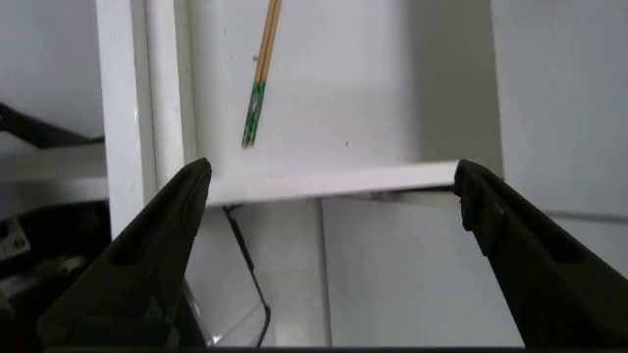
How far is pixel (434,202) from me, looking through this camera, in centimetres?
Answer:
32 centimetres.
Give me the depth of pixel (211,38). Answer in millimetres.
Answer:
Maybe 352 millimetres.
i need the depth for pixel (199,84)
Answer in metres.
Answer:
About 0.35 metres.
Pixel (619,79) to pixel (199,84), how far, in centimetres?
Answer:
~34 centimetres
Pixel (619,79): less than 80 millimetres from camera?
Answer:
nope
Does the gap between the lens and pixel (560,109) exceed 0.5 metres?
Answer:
nope
